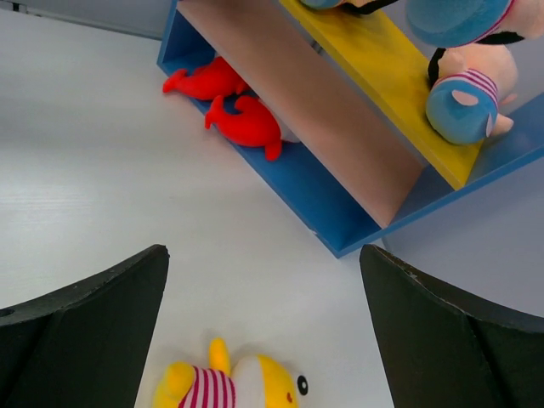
How far ahead of the fingertips is the yellow board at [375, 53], measured along the gripper's pointing direction?
(A) 37.9 cm (B) 23.8 cm
(A) 37.9 cm
left or right of the jaws: the toy at [259, 382]
(A) left (B) right
(A) left
From the tips of the fingers, how far forward along the approach axis is the toy at [259, 382]?
1.3 cm
How far across, left or right, is the yellow board from the jaws?
(A) left: 14.9 cm (B) right: 14.9 cm
(B) right: 14.9 cm
